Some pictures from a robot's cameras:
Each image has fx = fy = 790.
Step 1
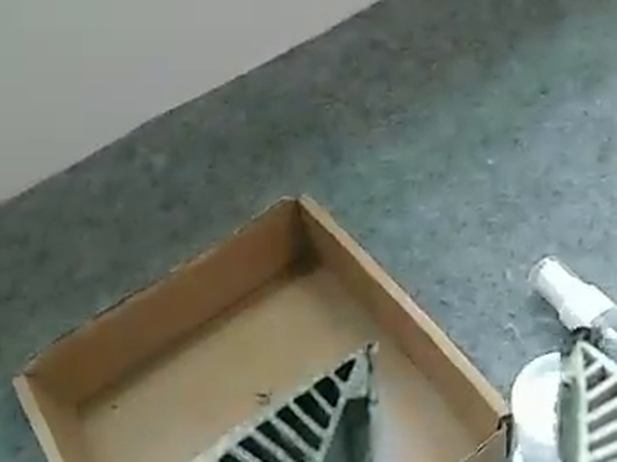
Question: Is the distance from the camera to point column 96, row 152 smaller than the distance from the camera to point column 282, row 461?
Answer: no

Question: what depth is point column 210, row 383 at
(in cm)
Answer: 38.0 cm

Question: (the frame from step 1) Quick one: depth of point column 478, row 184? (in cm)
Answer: 42.0 cm

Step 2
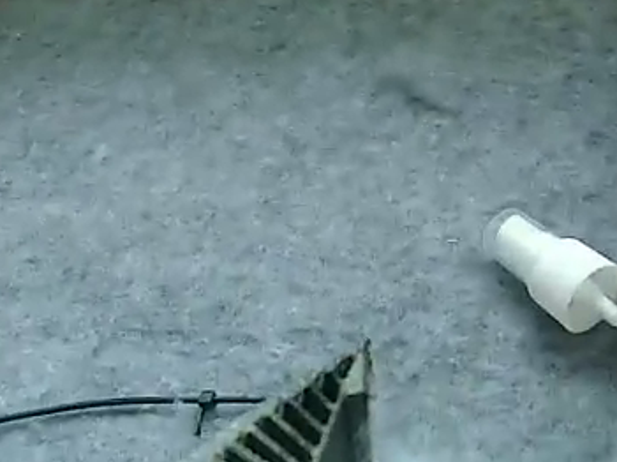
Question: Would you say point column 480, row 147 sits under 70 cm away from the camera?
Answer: yes

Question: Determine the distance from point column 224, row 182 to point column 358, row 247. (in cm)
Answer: 6.3 cm

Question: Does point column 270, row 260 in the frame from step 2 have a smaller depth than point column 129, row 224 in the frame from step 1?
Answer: yes

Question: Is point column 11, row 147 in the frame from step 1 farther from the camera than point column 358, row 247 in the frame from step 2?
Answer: yes

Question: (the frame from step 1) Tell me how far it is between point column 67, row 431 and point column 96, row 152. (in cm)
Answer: 19.6 cm

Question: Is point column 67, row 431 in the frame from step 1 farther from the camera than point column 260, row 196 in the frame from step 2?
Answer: yes

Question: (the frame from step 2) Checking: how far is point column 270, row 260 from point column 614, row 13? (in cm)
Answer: 16.7 cm

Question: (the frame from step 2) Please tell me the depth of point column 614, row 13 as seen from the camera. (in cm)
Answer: 30.6 cm

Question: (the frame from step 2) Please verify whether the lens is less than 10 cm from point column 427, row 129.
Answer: no

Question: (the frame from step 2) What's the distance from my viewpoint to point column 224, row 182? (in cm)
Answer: 30.1 cm

